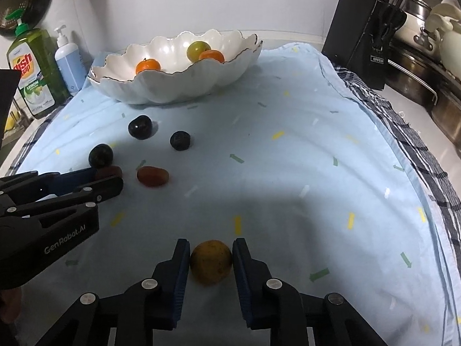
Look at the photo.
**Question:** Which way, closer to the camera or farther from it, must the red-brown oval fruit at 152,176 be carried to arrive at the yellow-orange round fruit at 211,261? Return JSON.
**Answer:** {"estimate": "closer"}

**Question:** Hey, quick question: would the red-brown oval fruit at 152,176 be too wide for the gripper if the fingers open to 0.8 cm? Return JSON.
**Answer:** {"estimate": true}

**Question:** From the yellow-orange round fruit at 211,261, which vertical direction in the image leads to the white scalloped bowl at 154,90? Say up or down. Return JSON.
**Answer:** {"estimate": "up"}

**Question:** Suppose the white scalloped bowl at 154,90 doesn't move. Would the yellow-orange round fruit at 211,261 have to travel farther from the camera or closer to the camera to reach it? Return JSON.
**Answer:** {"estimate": "farther"}

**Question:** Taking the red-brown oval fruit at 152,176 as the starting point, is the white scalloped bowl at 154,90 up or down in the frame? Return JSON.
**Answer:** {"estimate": "up"}

